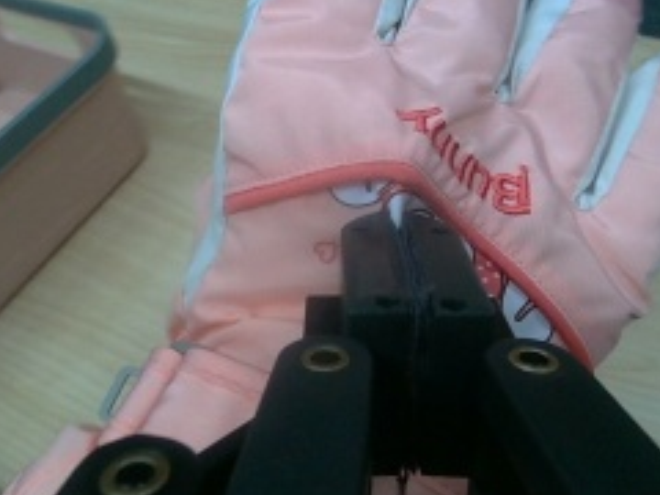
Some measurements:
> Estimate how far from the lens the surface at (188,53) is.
roughly 18 inches
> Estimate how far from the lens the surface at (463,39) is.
roughly 5 inches
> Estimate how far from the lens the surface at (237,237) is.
roughly 5 inches
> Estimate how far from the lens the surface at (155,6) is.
roughly 20 inches
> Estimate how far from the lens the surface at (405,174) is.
roughly 4 inches
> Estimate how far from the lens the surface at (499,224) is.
roughly 5 inches
